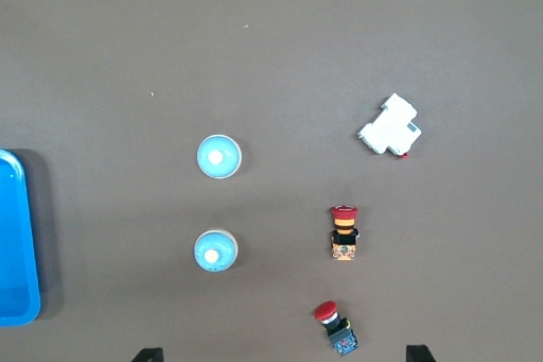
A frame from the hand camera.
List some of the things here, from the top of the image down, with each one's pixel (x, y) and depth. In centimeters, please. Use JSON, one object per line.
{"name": "white toy car", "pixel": [393, 130], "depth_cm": 57.5}
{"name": "blue round cup", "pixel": [219, 156], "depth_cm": 56.6}
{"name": "small toy figure", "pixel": [345, 236], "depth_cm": 60.2}
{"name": "blue round cup", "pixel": [216, 250], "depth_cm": 58.7}
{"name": "small toy figure", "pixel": [340, 335], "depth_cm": 62.2}

